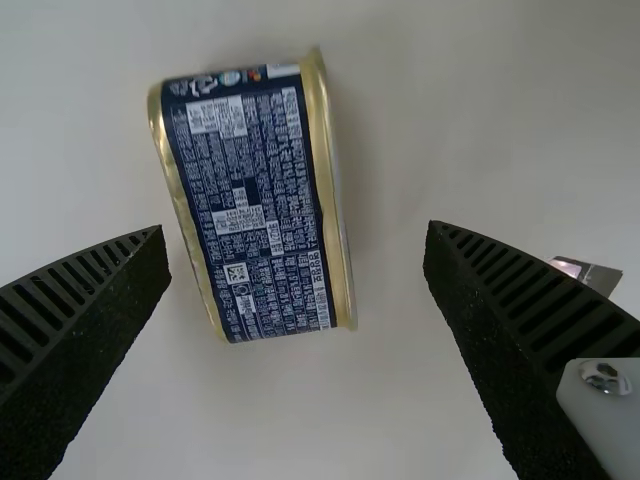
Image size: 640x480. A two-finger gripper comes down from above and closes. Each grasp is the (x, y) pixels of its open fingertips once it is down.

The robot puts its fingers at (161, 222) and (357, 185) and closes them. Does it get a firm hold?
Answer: Yes

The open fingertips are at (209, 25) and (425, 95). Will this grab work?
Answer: No

